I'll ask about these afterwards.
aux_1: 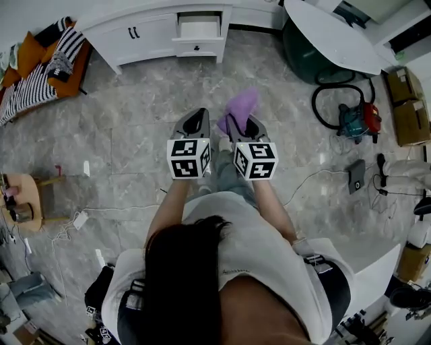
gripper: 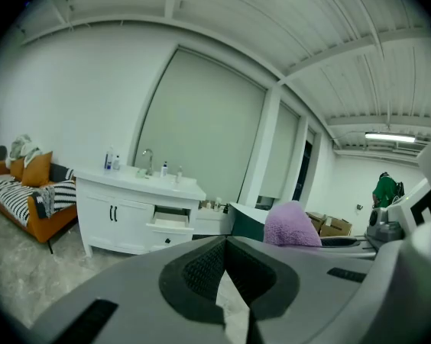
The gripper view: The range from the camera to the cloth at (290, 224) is 0.1 m.
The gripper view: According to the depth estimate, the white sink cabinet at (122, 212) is 0.7 m from the camera.
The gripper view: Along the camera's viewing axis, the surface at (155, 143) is 1.3 m out.
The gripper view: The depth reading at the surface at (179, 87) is 1.2 m.
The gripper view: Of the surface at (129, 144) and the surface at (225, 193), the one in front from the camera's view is the surface at (129, 144).
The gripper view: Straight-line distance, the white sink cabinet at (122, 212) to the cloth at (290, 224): 1.0 m.
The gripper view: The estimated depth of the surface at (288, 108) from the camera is 1.9 m.
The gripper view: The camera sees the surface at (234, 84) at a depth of 1.5 m.
